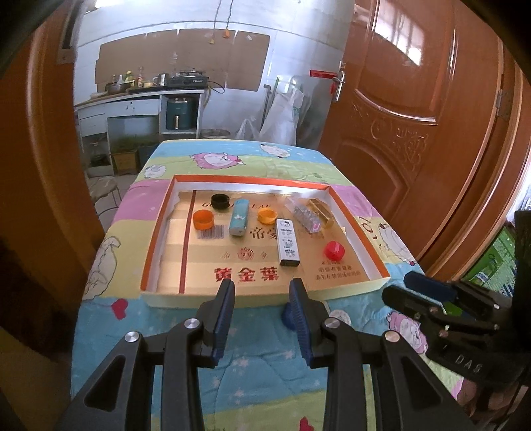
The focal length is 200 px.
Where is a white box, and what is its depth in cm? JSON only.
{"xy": [288, 245], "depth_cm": 26.7}
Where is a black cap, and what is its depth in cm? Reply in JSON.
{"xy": [220, 200], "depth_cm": 33.2}
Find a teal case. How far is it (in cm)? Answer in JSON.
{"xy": [237, 221], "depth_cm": 27.9}
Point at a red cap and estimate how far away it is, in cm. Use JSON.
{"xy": [335, 250], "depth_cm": 28.0}
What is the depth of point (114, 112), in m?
1.094
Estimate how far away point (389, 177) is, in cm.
64.2
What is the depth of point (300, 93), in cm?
121.3
